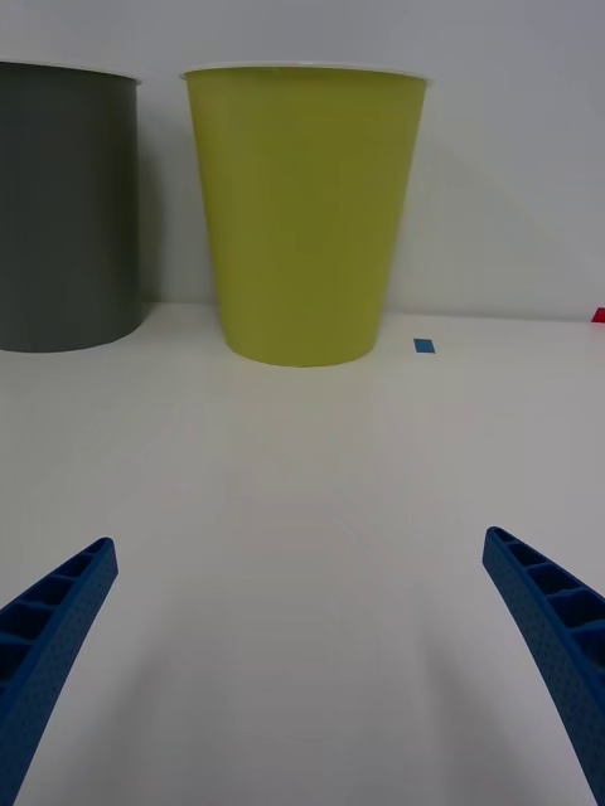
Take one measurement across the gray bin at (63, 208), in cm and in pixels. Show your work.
True size ≈ 22.8 cm
Opposite edges: (73, 69), (73, 349)
Apparent size = 349 - 69 = 280 px
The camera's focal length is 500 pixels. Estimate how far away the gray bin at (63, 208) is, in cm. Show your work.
Depth = focal length · true size / apparent size = 500 · 22.8 / 280 = 40.7 cm
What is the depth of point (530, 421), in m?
0.377
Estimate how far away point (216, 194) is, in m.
0.399
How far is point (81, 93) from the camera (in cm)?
38.2
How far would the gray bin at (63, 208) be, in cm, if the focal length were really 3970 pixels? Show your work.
Depth = focal length · true size / apparent size = 3970 · 22.8 / 280 = 323.3 cm
